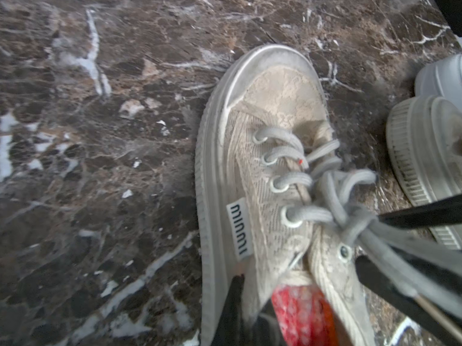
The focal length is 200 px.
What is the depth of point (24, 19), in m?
0.139
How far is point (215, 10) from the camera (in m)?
0.203
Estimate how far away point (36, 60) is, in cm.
13.5
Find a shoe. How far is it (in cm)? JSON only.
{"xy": [265, 110], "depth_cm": 13.4}
